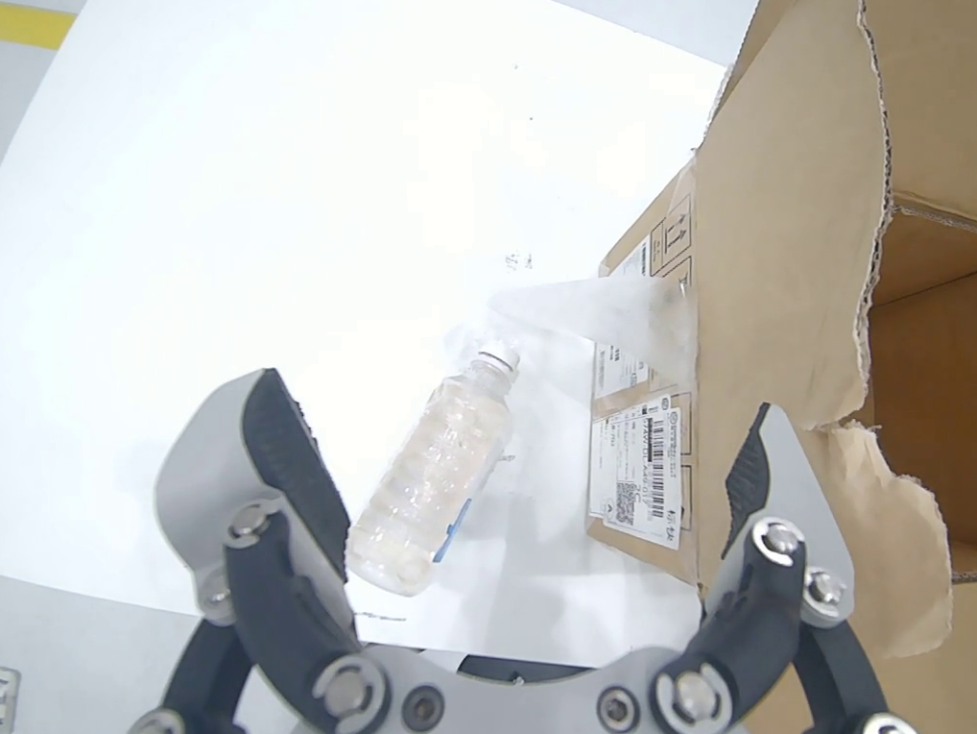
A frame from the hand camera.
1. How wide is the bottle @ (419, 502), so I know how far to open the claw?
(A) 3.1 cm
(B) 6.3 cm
B
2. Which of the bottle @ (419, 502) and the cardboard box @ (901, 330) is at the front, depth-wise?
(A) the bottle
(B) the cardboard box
A
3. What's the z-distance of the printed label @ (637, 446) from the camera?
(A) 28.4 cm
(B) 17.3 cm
A
